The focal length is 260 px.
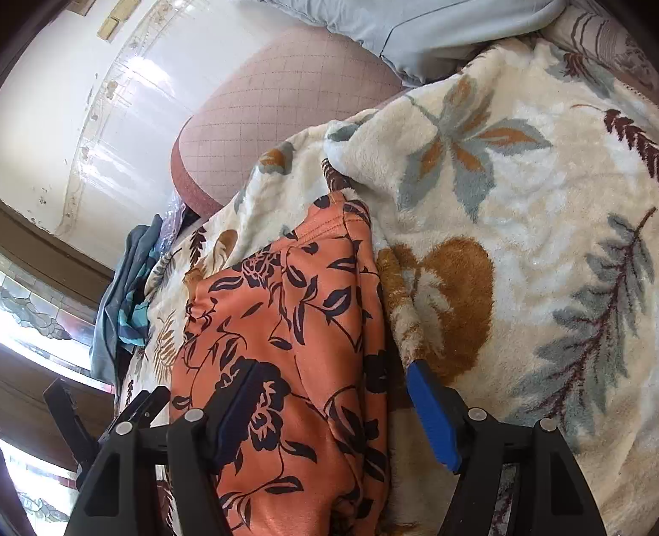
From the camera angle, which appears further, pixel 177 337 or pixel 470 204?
pixel 177 337

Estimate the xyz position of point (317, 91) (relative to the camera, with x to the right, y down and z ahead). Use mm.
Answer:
(-20, -294, 363)

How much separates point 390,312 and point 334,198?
0.120m

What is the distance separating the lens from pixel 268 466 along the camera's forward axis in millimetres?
114

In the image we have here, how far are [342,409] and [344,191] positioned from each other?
7.23 inches

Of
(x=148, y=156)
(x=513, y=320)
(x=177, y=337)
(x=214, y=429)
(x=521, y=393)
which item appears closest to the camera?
(x=214, y=429)

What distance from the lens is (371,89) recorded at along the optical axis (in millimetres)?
354

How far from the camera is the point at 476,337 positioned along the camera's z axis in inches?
5.03

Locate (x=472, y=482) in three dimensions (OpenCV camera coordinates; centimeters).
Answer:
(3.6, 5.3, 4.1)

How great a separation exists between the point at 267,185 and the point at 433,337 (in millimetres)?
282

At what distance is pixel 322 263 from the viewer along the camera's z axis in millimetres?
174

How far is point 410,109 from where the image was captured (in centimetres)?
18.4

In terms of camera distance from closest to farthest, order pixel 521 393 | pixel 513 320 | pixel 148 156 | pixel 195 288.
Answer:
pixel 521 393
pixel 513 320
pixel 195 288
pixel 148 156

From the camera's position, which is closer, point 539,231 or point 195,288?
point 539,231

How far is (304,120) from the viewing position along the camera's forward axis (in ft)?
1.314

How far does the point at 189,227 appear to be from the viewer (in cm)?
60.2

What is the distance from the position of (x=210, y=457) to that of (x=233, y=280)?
201 millimetres

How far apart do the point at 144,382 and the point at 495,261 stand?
602 millimetres

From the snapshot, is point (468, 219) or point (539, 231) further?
point (468, 219)

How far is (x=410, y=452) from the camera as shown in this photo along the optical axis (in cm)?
11.1

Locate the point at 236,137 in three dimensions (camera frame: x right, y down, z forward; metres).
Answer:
(-0.172, -0.245, 0.423)

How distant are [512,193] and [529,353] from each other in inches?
4.31

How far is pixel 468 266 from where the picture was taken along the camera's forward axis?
148 mm
